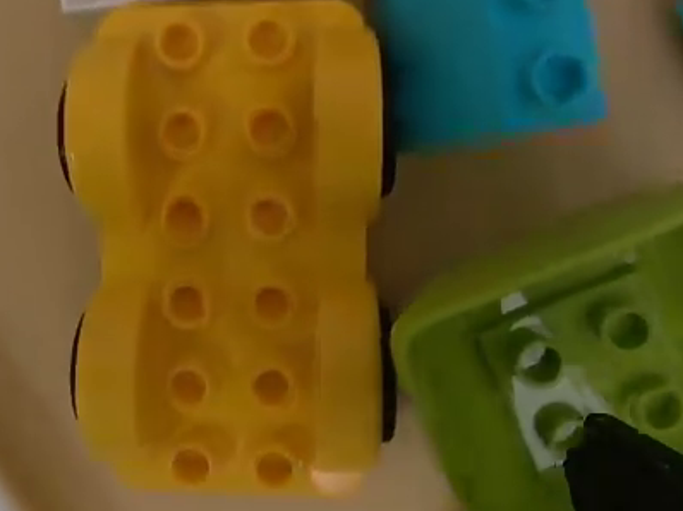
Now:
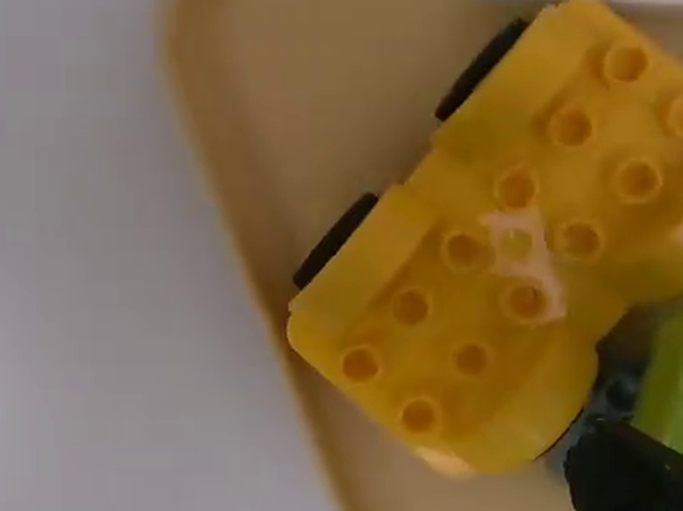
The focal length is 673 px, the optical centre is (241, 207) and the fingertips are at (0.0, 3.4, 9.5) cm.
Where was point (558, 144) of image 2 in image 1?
[182, 153]
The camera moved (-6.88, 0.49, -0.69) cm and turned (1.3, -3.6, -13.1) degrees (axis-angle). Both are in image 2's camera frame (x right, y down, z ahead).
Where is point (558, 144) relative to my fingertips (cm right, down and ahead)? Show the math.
Match in image 1: (182, 153)
Lens distortion: small
Corrected for the turn = (182, 153) rotated by (-1.3, 3.6, 13.1) degrees = (236, 161)
Shift in x = 236 - 558 = -322 px
Pixels from centre = 236 - 241 = -5 px
Depth = (focal length × move right - pixels from centre × move ahead) / shift = (673 × (-6.88) - (-5) × (-0.69)) / (-322) = (-4630.24 - 3.45) / (-322) = -4633.69 / (-322) = 14.4 cm
Right of the camera = (x - centre x) × depth / focal length = (558 - 241) × 14.4 / 673 = 6.8 cm
Down from the camera = (y - centre y) × depth / focal length = (144 - 207) × 14.4 / 673 = -1.3 cm
Offset = (right, down, depth) - fingertips = (6.8, -1.3, 14.4) - (0.0, 3.4, 9.5) = (6.8, -4.7, 4.9) cm
If I closed now, would that point be between the fingertips? no
